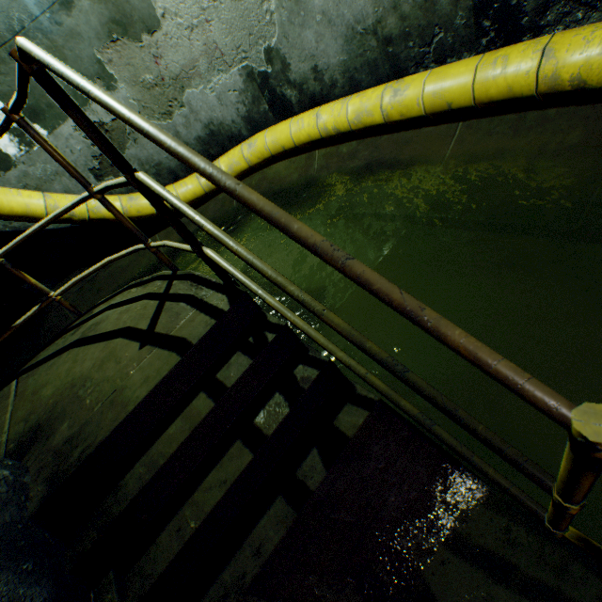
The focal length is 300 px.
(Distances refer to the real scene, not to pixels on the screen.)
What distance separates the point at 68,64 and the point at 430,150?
4.90m

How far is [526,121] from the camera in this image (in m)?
2.58

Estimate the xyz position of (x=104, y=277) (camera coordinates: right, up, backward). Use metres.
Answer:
(-3.44, 0.40, -5.29)

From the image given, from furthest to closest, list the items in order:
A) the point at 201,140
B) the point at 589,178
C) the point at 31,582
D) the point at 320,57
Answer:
the point at 201,140, the point at 320,57, the point at 589,178, the point at 31,582

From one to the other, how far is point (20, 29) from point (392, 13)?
4512 millimetres

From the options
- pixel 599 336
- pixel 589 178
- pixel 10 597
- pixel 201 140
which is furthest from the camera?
pixel 201 140

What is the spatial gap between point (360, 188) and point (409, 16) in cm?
161

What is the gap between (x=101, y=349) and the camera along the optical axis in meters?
2.09

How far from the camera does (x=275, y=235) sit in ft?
13.6

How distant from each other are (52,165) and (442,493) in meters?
6.24

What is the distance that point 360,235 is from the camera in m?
3.22

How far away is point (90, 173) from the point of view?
4.86 m

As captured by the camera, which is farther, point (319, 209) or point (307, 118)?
point (307, 118)

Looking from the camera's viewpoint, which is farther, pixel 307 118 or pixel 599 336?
pixel 307 118

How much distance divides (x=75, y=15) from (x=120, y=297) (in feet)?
13.2

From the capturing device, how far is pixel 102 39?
13.1ft

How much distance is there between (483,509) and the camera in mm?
1284

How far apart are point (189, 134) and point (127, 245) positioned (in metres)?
2.25

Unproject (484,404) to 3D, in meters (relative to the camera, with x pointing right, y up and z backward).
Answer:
(1.02, -0.58, -1.67)

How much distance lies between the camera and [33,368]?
246 centimetres

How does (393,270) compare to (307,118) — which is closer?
(393,270)

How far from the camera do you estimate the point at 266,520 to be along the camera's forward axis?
4.41 ft

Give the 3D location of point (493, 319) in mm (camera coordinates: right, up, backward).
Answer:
(1250, -119, -1956)
